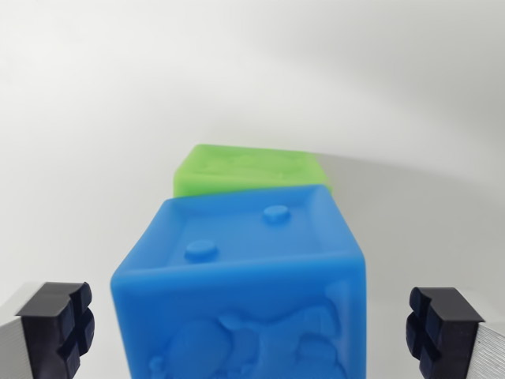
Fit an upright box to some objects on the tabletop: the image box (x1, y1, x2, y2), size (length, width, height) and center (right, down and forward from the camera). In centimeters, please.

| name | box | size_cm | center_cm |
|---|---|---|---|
| green rubber block | [174, 144, 330, 197] | [5.2, 0.8, 5.0] | [0.1, -0.9, 15.4] |

